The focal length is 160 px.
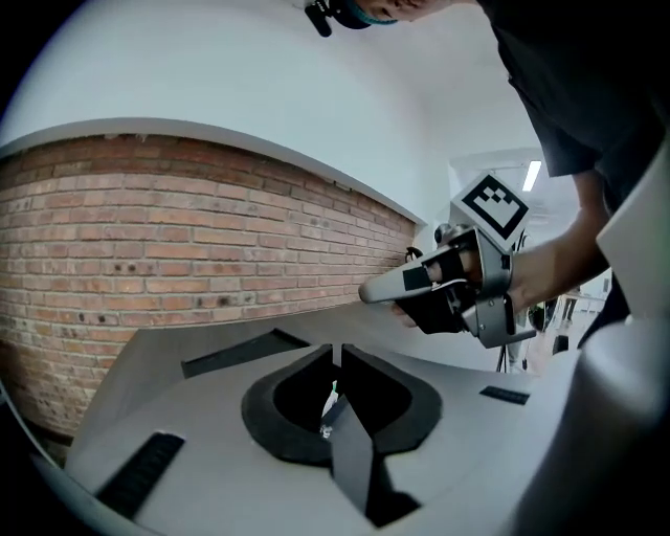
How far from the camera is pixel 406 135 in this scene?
1043 mm

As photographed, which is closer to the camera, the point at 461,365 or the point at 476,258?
the point at 476,258

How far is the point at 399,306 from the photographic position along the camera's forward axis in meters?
0.17

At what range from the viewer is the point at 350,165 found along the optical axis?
0.68 meters

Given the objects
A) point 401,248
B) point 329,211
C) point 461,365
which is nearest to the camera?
point 461,365

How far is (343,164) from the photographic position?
65.6 centimetres

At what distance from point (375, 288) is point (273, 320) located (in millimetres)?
590

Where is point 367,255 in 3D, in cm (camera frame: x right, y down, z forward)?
(21.3, -7.8, 102.9)

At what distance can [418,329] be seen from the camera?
24.15 inches

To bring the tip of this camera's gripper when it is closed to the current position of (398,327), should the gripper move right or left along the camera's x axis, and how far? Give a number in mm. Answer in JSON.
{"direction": "right", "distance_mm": 266}

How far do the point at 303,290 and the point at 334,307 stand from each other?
0.736 feet

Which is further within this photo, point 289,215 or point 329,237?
point 329,237

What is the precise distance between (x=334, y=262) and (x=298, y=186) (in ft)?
1.38

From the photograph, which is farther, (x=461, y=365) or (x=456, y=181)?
(x=456, y=181)

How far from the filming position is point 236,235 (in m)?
0.53

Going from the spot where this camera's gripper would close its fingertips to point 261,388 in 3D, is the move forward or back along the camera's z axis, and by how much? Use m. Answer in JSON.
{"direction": "back", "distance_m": 0.057}

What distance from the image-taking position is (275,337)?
0.37 meters

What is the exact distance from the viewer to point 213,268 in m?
0.49

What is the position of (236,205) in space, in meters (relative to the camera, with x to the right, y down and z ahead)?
(-0.378, -0.236, 0.520)

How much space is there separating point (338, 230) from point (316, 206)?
7.12 inches

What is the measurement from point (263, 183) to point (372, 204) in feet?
2.32

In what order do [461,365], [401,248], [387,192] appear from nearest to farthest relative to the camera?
[461,365], [387,192], [401,248]

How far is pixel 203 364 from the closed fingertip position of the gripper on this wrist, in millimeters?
305

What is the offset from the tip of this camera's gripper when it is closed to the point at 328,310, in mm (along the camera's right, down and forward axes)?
(-47, 170, 698)

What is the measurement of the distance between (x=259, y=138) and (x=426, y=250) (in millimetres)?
1505

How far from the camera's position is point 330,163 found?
2.002 feet

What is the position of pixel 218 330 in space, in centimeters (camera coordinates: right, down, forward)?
(-41.8, 22.4, 46.7)
